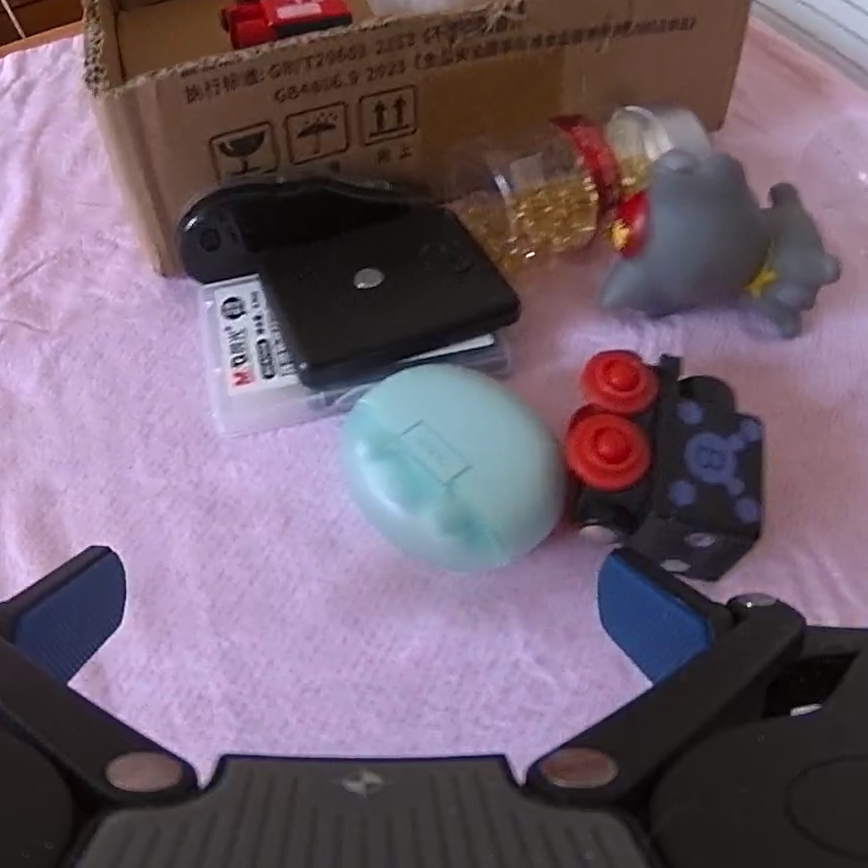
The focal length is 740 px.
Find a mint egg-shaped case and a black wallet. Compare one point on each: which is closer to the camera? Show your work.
Mint egg-shaped case: pixel (450, 473), depth ≈ 17.0 cm
Black wallet: pixel (391, 300), depth ≈ 21.0 cm
Compare the depths: 17.0 < 21.0
Closer to the camera: mint egg-shaped case
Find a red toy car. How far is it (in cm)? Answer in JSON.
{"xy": [287, 10], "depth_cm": 28.4}
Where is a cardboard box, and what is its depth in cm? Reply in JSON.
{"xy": [658, 43], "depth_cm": 24.0}
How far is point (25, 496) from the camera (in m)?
0.197
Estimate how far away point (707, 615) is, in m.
0.097
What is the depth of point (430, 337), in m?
0.205
